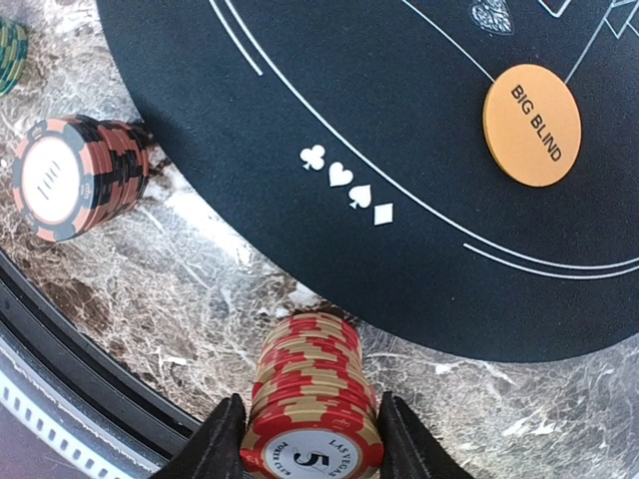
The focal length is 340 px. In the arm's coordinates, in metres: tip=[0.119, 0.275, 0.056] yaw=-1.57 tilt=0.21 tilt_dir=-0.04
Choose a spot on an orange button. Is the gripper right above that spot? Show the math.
Orange button: at (531, 112)
Where the gripper would land: (311, 413)
Gap right in the picture ≈ 0.085 m
Gap up in the picture ≈ 0.095 m
Picture right, in the arm's axes = (cos(yaw), sin(yaw)) = (cos(-1.57), sin(-1.57)) = (0.001, -1.000)
Picture up, in the arm's axes = (-sin(yaw), cos(yaw)) = (1.000, 0.001)
Move = gap right × picture right + gap up × picture up = 0.085 × (0.001, -1.000) + 0.095 × (1.000, 0.001) = (0.095, -0.085) m
Goal = tip + move = (0.119, 0.275) + (0.095, -0.085) = (0.214, 0.190) m
Length of the move = √(0.095² + (-0.085)²) = 0.127 m
Lined up (within 0.02 m)? 0.127 ≥ 0.02, so no
